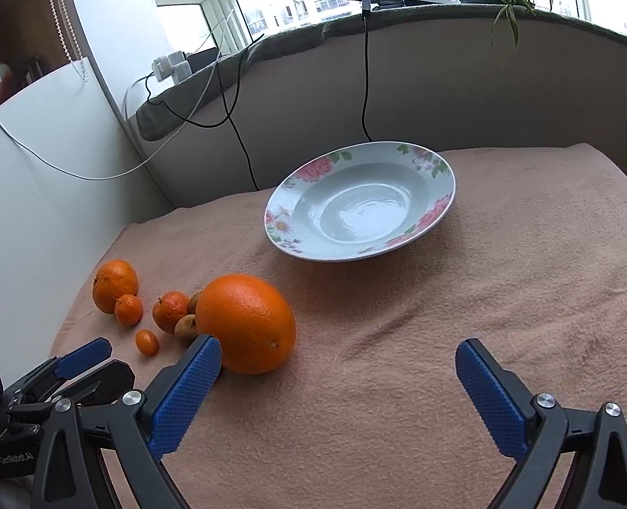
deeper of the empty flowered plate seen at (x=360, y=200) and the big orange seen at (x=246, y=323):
empty flowered plate
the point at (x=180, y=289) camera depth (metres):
0.286
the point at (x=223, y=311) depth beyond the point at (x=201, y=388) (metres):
0.072
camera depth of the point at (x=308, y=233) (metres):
0.257
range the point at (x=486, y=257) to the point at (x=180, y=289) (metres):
0.298
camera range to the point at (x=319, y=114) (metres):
0.422
